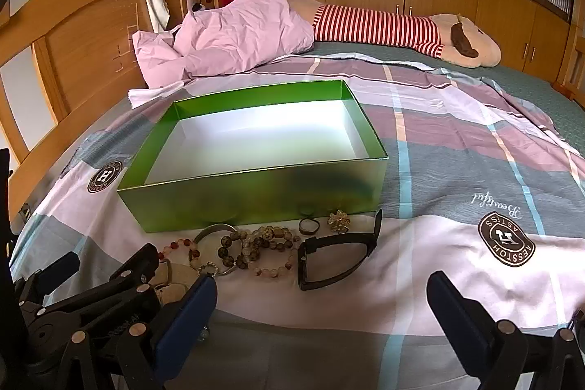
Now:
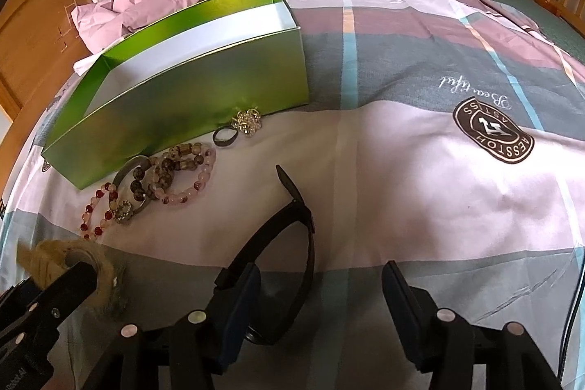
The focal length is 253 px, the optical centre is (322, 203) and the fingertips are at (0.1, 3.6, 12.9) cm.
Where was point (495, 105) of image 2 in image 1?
[510, 216]
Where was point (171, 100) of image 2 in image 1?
[258, 187]
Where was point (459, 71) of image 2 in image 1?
[486, 188]
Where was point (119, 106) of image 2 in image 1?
[209, 181]
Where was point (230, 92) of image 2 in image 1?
[316, 191]
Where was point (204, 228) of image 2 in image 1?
[297, 303]
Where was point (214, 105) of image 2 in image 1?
[299, 198]
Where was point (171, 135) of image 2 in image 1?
[255, 213]
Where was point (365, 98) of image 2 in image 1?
[417, 210]
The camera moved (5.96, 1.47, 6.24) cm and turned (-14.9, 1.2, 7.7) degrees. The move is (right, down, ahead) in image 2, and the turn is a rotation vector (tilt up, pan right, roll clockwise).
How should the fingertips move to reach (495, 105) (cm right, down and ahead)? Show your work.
Match in image 1: (510, 216)
Lens distortion: too large to triangulate
Depth ≈ 19.6 cm
Right of the camera ≈ 17.4 cm
Down from the camera ≈ -9.9 cm
From the fingertips = (right, down, depth) − fingertips = (17.4, -9.9, 19.6) − (0.1, 3.6, 12.9) = (17.3, -13.5, 6.7) cm
Would the fingertips close on that exact spot? no
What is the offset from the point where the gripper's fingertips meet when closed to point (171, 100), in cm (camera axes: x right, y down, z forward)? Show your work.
Match in image 1: (258, 187)
Lens distortion: too large to triangulate
Depth ≈ 15.5 cm
Right of the camera ≈ -11.5 cm
Down from the camera ≈ -7.8 cm
From the fingertips = (right, down, depth) − fingertips = (-11.5, -7.8, 15.5) − (0.1, 3.6, 12.9) = (-11.6, -11.4, 2.6) cm
Would the fingertips close on that exact spot? no
